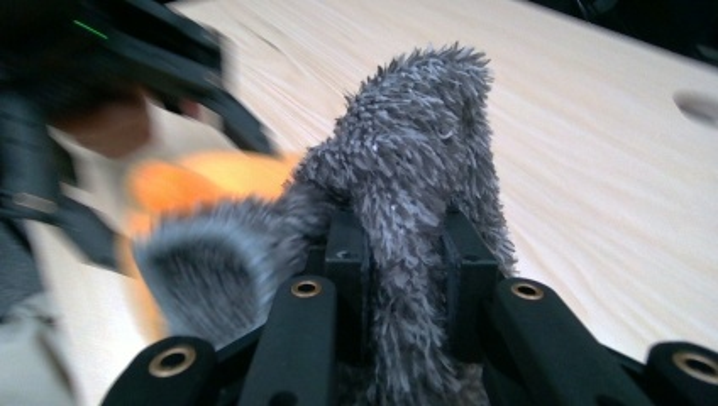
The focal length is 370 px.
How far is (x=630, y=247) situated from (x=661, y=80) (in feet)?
0.81

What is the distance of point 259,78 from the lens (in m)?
0.38

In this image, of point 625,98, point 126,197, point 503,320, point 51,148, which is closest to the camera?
point 503,320

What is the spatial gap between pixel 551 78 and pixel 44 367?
510 mm

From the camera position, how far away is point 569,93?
362 millimetres

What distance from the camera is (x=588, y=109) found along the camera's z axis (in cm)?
34.5

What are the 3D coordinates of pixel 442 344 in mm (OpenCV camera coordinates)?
(18, 30, 78)

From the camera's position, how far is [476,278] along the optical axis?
0.235ft

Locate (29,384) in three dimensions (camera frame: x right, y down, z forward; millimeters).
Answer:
(-237, 132, 265)

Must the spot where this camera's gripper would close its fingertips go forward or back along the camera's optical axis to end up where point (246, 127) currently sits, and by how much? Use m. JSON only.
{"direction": "forward", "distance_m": 0.052}

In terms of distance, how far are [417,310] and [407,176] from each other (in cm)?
3.0

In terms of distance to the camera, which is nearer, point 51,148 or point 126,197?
point 51,148

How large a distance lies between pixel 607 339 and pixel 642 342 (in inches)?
0.74

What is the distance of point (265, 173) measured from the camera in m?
0.12

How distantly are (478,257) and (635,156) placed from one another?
311 millimetres

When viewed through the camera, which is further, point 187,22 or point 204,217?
point 187,22

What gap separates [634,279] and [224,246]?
0.25 metres

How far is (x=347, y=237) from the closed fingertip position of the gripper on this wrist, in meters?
0.03

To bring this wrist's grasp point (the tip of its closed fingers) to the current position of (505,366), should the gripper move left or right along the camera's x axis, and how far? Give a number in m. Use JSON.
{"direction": "right", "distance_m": 0.017}

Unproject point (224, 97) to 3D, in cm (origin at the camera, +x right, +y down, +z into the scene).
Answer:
(-6.0, -4.8, 16.6)

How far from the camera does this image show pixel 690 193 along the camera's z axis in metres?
0.27

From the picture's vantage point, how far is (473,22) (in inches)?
18.37

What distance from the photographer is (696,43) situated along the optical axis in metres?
1.28

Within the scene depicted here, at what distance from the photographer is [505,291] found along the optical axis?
0.07 m

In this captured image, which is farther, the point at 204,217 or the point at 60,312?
the point at 60,312

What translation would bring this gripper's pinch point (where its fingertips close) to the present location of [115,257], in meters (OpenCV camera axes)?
(-0.100, 0.014, 0.025)

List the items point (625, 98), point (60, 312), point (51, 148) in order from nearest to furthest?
point (51, 148) < point (60, 312) < point (625, 98)
